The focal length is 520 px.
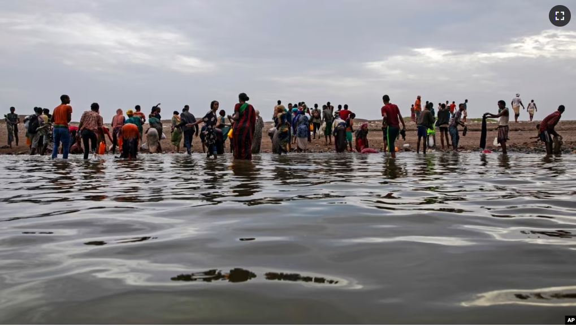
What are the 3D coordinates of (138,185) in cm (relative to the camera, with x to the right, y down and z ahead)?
(-219, 33, 755)

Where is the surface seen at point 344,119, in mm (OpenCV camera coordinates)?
(2270, -1760, 20781)

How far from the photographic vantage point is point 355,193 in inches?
249

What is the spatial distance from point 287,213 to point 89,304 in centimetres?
264

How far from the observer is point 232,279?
258 cm

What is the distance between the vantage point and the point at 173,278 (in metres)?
2.61

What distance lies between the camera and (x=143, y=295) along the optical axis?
7.71 feet

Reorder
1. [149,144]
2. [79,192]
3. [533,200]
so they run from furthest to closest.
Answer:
[149,144], [79,192], [533,200]

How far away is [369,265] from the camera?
2.85 m

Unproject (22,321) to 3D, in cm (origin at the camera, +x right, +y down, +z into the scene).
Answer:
(-104, 62, 203)

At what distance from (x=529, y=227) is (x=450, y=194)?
211 cm

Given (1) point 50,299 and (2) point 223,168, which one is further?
(2) point 223,168

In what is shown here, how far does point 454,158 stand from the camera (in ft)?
51.4

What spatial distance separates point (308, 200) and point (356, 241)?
218 centimetres

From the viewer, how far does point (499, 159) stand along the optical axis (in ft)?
47.3

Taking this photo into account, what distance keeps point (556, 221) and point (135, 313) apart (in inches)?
141

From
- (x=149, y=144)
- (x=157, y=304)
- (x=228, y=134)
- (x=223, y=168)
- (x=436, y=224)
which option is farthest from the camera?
(x=149, y=144)

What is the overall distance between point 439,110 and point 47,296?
66.5ft

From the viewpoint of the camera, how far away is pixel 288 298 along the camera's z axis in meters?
2.28

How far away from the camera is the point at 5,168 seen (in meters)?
12.6

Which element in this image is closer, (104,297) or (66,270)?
(104,297)

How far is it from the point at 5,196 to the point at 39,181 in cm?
223

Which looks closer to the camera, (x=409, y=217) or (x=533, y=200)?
(x=409, y=217)
